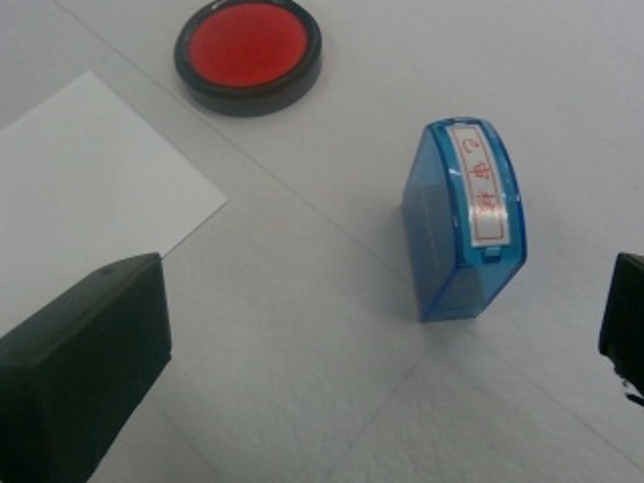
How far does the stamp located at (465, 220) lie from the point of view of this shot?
About 111mm from the camera.
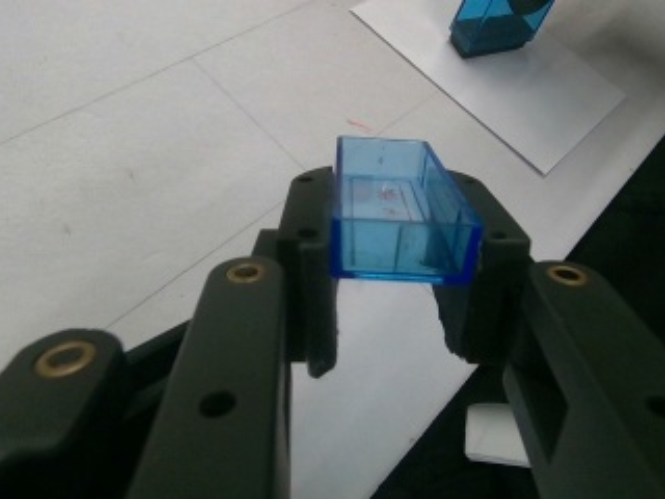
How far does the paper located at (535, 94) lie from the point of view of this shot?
About 263mm from the camera.
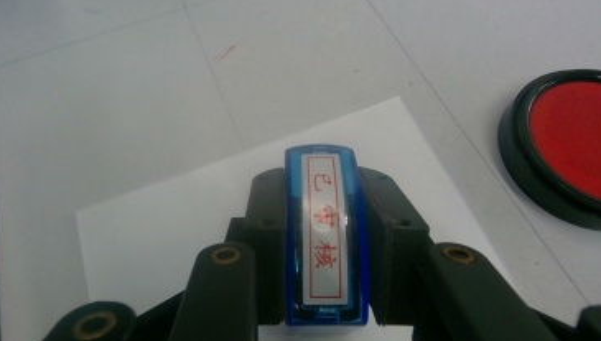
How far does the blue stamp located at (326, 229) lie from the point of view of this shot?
About 84mm from the camera.
